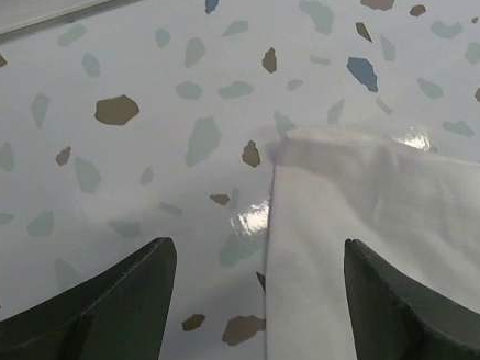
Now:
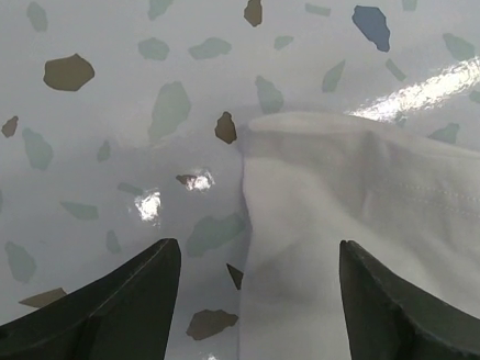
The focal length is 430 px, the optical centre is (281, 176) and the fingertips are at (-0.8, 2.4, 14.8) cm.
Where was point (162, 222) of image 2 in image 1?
[197, 236]
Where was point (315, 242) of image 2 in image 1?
[332, 246]
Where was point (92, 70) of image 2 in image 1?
[137, 108]
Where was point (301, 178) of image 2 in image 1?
[322, 186]
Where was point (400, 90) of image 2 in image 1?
[388, 122]
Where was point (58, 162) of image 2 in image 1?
[106, 186]
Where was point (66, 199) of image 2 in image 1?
[111, 218]
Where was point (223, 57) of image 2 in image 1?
[247, 97]
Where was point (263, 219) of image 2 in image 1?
[289, 227]
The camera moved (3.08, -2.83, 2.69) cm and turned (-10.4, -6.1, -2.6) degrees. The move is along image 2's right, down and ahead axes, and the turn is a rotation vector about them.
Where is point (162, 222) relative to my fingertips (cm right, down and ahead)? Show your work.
Match in image 1: (197, 236)
Lens distortion: small
Corrected for the turn = (197, 236) rotated by (10.4, 6.1, 2.6) degrees = (243, 154)
Shift in x = 243 - 162 = 81 px
Pixels from centre = 243 - 281 = -38 px
Depth = (focal length * move right - pixels from centre * move ahead) / shift = (430 * 3.08 - (-38) * 2.69) / 81 = (1324.4 - (-102.22)) / 81 = 1426.62 / 81 = 17.6 cm
Right of the camera = (x - centre x) * depth / focal length = (162 - 281) * 17.6 / 430 = -4.9 cm
Down from the camera = (y - centre y) * depth / focal length = (222 - 176) * 17.6 / 430 = 1.9 cm
From the fingertips = (right, down, depth) - fingertips = (-4.9, 1.9, 17.6) - (-0.8, 2.4, 14.8) = (-4.1, -0.5, 2.8) cm
Between the fingers? no
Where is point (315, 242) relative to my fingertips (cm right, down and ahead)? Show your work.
Match in image 1: (332, 246)
Lens distortion: small
Corrected for the turn = (332, 246) rotated by (10.4, 6.1, 2.6) degrees = (377, 171)
Shift in y = 171 - 242 = -71 px
Pixels from centre = 171 - 176 = -5 px
Depth = (focal length * move down - pixels from centre * move ahead) / shift = (430 * (-2.83) - (-5) * 2.69) / (-71) = (-1216.9 - (-13.45)) / (-71) = -1203.45 / (-71) = 16.9 cm
Right of the camera = (x - centre x) * depth / focal length = (315 - 281) * 16.9 / 430 = 1.3 cm
Down from the camera = (y - centre y) * depth / focal length = (242 - 176) * 16.9 / 430 = 2.6 cm
From the fingertips = (right, down, depth) - fingertips = (1.3, 2.6, 16.9) - (-0.8, 2.4, 14.8) = (2.1, 0.2, 2.1) cm
Between the fingers? maybe
